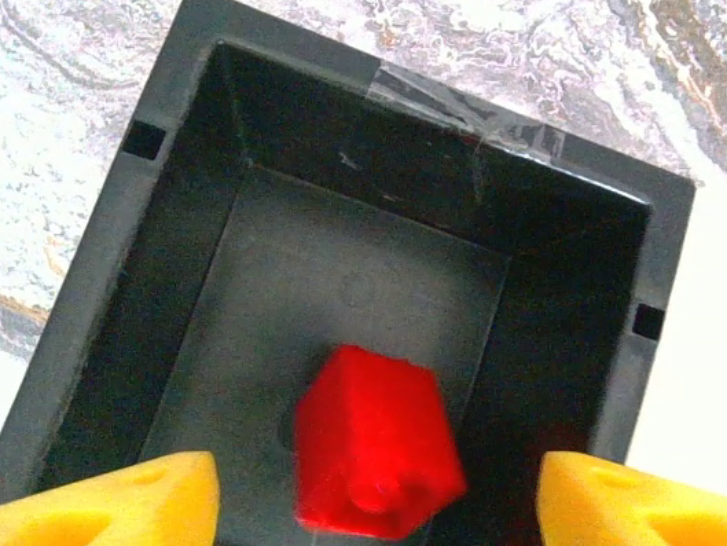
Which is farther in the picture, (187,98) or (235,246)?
(235,246)

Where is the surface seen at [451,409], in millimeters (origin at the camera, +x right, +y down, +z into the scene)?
(30, 46, 183)

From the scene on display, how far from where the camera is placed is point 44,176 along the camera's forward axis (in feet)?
0.587

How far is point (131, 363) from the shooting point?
12.8cm

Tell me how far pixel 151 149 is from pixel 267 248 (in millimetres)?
77

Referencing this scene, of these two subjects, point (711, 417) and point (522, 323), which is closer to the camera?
point (522, 323)

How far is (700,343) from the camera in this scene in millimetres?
198

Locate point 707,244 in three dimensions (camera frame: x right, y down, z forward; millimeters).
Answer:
(132, -11, 204)

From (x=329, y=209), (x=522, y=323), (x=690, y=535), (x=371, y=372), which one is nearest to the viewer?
(x=690, y=535)

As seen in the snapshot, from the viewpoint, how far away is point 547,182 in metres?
0.123

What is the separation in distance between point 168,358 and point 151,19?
0.387ft

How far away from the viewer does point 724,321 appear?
0.658 feet

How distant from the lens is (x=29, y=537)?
6.7cm

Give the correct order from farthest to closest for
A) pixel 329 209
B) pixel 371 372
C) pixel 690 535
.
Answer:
pixel 329 209
pixel 371 372
pixel 690 535

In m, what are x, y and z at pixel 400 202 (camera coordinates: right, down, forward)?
(0.012, -0.022, 0.173)

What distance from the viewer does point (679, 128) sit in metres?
0.210

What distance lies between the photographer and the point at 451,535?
0.532 feet

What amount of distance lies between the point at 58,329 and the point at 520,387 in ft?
0.380

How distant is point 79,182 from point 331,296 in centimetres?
9.2

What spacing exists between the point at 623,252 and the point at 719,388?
0.114m

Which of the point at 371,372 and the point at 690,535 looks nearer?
the point at 690,535

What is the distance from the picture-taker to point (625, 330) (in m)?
0.114

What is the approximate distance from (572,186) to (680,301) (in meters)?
0.112
